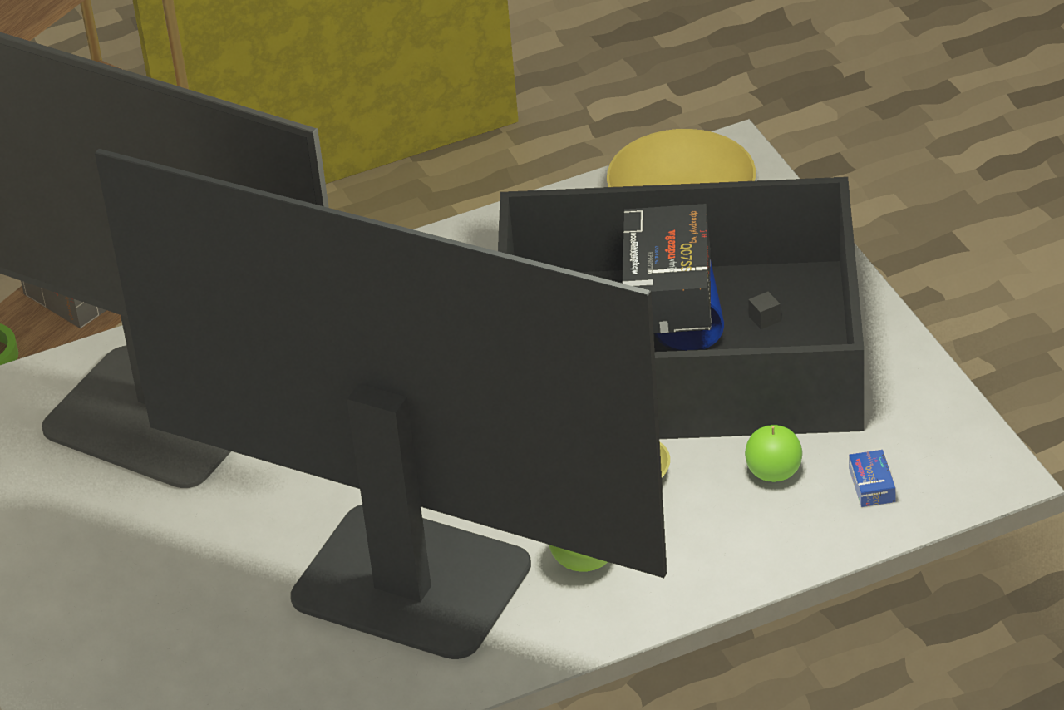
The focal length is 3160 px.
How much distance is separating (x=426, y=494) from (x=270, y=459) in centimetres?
18.8

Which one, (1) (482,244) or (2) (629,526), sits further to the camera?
(1) (482,244)

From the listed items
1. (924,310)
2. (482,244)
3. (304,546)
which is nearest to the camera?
(304,546)

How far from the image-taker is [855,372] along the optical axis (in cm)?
341.4

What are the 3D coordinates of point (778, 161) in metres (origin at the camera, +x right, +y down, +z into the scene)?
(0.300, -0.235, 3.840)

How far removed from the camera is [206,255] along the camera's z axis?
3.149 metres

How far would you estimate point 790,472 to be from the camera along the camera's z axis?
3.398 metres

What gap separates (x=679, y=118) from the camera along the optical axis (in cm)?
509.8

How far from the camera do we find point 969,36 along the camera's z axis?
5211 millimetres

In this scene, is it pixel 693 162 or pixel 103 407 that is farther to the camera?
pixel 693 162

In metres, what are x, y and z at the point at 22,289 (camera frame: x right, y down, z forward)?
(-0.717, -0.092, 4.444)

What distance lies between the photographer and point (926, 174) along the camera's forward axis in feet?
16.230

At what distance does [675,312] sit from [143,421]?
613mm

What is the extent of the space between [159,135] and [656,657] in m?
0.743

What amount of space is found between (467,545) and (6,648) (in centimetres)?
49.7

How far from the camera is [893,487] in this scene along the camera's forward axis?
3370 millimetres

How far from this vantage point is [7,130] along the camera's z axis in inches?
132.68
